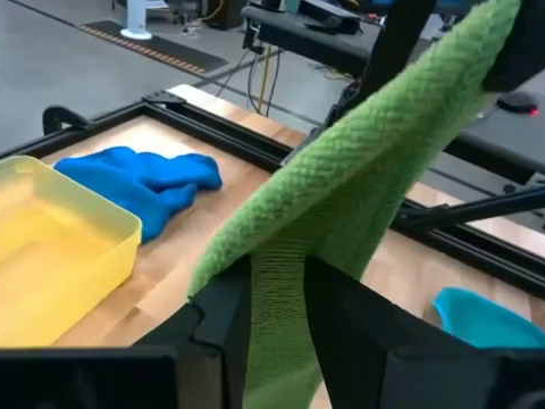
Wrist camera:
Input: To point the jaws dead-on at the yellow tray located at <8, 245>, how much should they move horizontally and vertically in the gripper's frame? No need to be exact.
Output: 268 millimetres left, 119 millimetres down
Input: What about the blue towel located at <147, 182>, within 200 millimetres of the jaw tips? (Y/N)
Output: N
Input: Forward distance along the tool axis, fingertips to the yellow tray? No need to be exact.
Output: 261 millimetres
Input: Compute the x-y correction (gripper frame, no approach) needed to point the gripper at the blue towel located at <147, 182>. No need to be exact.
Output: 142 millimetres left, 79 millimetres down
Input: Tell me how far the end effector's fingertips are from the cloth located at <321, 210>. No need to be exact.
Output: 24 millimetres
